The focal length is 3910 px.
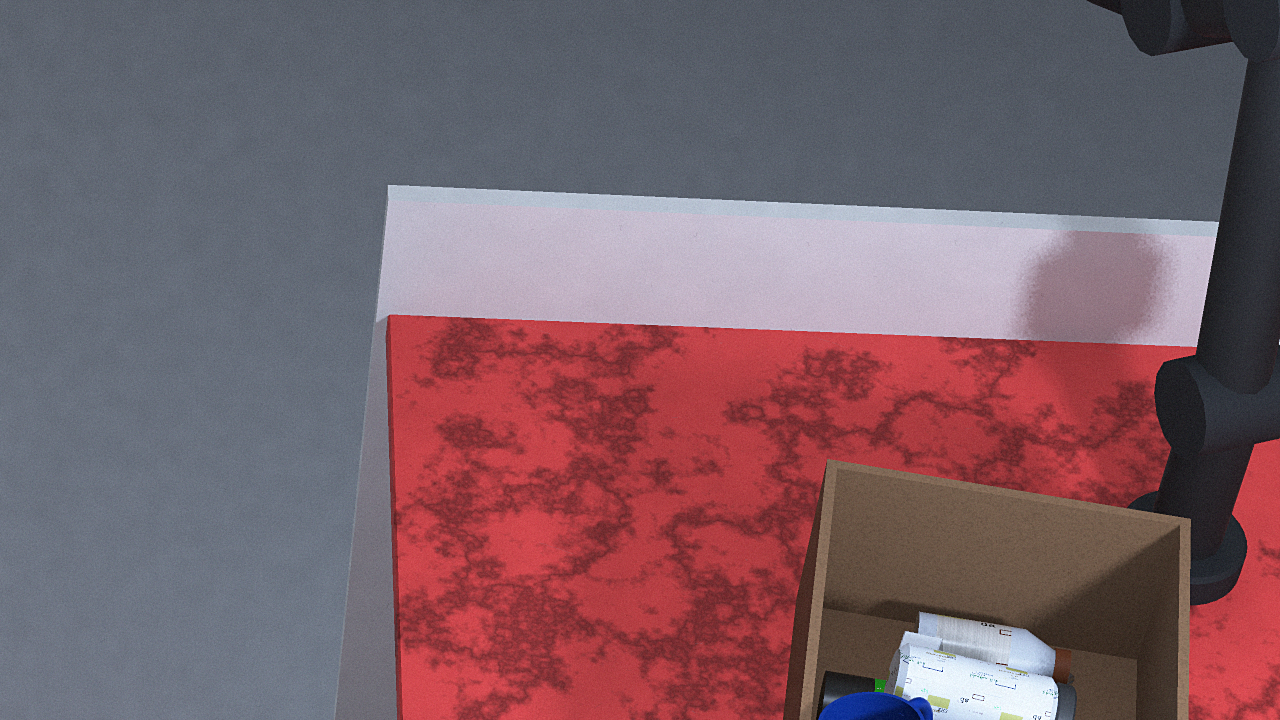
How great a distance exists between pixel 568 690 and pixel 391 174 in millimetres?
1696

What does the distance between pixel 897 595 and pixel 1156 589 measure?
0.215m

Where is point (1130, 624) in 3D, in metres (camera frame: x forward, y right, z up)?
(3.266, 0.409, -0.221)

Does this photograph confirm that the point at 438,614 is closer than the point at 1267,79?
No

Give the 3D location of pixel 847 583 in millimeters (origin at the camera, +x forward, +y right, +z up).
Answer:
(3270, 173, -187)

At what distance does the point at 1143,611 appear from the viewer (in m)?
3.254

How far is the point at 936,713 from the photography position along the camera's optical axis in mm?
3049

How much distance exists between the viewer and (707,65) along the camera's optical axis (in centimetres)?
502.3

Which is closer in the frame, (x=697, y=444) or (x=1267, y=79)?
(x=1267, y=79)

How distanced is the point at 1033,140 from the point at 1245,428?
181.0cm

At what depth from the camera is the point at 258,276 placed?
15.234 ft

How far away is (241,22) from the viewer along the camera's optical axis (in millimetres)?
4972

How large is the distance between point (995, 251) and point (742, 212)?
9.20 inches

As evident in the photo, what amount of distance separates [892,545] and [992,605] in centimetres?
10.7

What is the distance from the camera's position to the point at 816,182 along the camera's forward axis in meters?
4.886

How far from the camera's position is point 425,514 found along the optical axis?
3319 mm

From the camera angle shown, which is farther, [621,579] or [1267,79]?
[621,579]

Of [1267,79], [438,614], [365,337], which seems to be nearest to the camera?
[1267,79]

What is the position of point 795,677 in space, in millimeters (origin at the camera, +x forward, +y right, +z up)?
(3124, 124, -253)

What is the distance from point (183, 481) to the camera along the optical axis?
172.91 inches

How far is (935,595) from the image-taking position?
3.268 metres

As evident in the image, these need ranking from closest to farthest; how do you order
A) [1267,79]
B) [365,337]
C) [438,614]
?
[1267,79] → [438,614] → [365,337]

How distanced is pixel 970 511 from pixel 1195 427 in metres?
0.200
